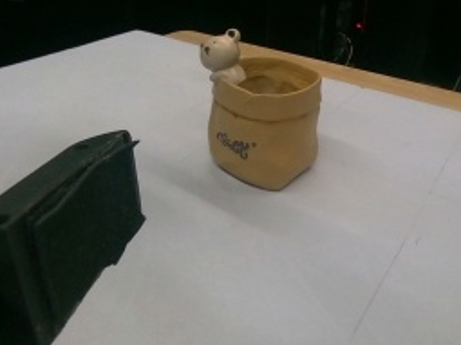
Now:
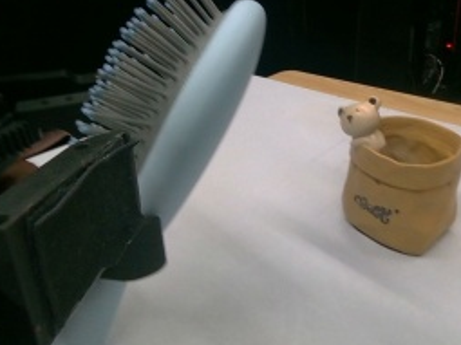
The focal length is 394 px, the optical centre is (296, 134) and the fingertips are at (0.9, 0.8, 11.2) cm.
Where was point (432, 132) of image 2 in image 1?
[295, 72]
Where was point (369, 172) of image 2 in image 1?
[227, 106]
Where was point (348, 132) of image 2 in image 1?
[207, 66]
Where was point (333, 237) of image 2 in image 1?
[197, 177]
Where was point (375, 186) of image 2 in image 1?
[233, 121]
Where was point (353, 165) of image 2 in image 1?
[215, 102]
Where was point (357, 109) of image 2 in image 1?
[214, 41]
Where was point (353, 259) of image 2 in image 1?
[212, 195]
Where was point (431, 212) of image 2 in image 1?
[286, 145]
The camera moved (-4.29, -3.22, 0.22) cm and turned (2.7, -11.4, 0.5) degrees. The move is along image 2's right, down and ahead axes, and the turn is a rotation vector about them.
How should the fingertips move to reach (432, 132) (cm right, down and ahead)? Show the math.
Match in image 1: (295, 72)
Lens distortion: small
Corrected for the turn = (295, 72) rotated by (-2.7, 11.4, -0.5) degrees = (374, 90)
Parallax in x = 374 - 432 = -58 px
Pixels from centre = 374 - 296 = 78 px
Depth = (focal length * move right - pixels from centre * move ahead) / parallax = (394 * (-4.29) - 78 * 0.22) / (-58) = (-1690.26 - 17.16) / (-58) = -1707.42 / (-58) = 29.4 cm
Right of the camera = (x - centre x) * depth / focal length = (432 - 296) * 29.4 / 394 = 10.1 cm
Down from the camera = (y - centre y) * depth / focal length = (132 - 134) * 29.4 / 394 = -0.1 cm
From the fingertips = (right, down, depth) - fingertips = (10.1, -0.1, 29.4) - (0.9, 0.8, 11.2) = (9.2, -0.9, 18.2) cm
Between the fingers? no
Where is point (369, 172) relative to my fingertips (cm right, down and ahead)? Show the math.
Match in image 1: (227, 106)
Lens distortion: small
Corrected for the turn = (227, 106) rotated by (-2.7, 11.4, -0.5) degrees = (306, 125)
Parallax in x = 306 - 369 = -63 px
Pixels from centre = 306 - 296 = 10 px
Depth = (focal length * move right - pixels from centre * move ahead) / parallax = (394 * (-4.29) - 10 * 0.22) / (-63) = (-1690.26 - 2.2) / (-63) = -1692.46 / (-63) = 26.9 cm
Right of the camera = (x - centre x) * depth / focal length = (369 - 296) * 26.9 / 394 = 5.0 cm
Down from the camera = (y - centre y) * depth / focal length = (172 - 134) * 26.9 / 394 = 2.6 cm
From the fingertips = (right, down, depth) - fingertips = (5.0, 2.6, 26.9) - (0.9, 0.8, 11.2) = (4.1, 1.8, 15.7) cm
Between the fingers? no
